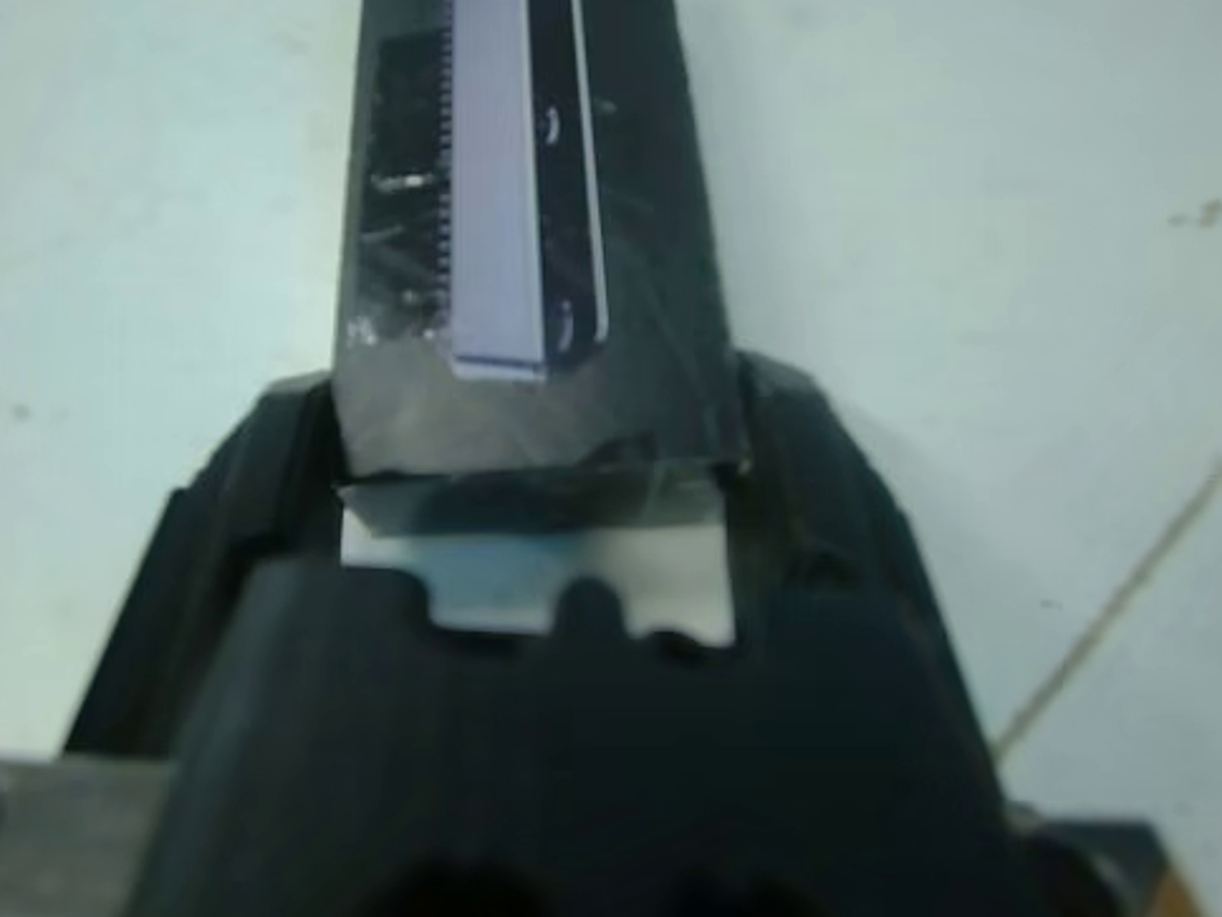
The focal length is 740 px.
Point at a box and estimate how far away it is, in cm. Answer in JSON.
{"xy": [536, 372], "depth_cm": 9.9}
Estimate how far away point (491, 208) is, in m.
0.109
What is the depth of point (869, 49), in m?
0.146
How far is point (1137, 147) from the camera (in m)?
0.132
